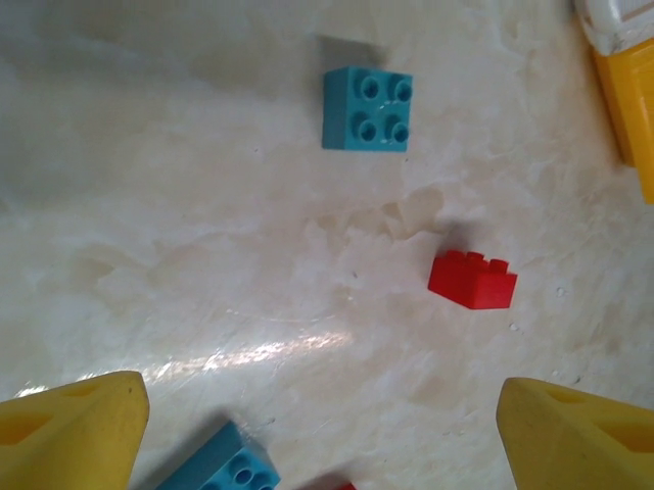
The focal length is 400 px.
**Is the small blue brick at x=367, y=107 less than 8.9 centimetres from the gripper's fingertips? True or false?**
False.

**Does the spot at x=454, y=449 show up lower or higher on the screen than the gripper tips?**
Lower.

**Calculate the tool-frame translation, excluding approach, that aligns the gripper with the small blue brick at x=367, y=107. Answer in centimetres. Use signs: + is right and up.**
[+1.7, +5.2]

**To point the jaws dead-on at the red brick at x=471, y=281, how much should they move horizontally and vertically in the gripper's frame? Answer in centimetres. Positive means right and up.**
[+7.5, -3.2]

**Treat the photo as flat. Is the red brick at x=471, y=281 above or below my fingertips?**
Above.

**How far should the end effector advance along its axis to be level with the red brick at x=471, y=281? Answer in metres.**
0.106

